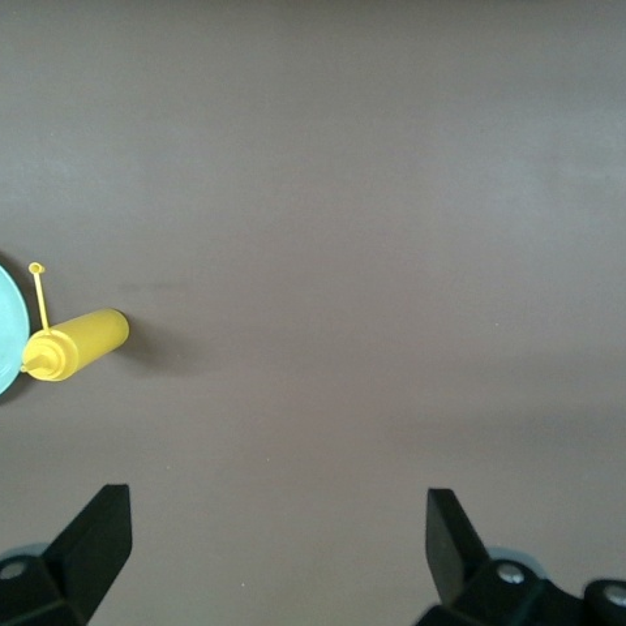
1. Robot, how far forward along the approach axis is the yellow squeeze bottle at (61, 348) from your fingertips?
approx. 27.7 centimeters
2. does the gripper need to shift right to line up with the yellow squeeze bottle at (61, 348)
no
